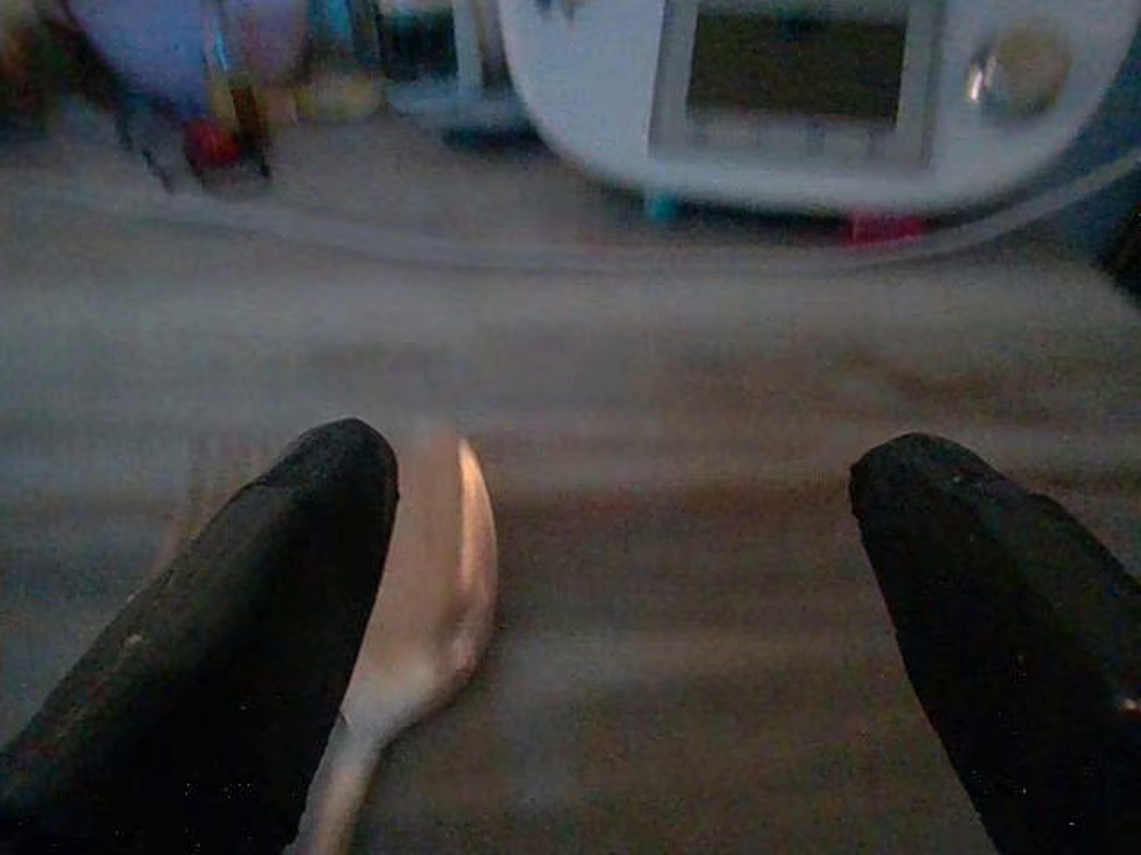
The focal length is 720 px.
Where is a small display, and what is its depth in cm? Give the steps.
Pixel: (822, 66)
Edge pixels: (692, 58), (901, 71)
Apparent size = √((901 − 692)² + (71 − 58)²) = 209 px
True size ≈ 8.3 cm
Distance = focal length × true size / apparent size = 720 × 8.3 / 209 = 28.6 cm
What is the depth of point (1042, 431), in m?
0.211
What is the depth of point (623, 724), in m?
0.139
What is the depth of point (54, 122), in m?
0.404
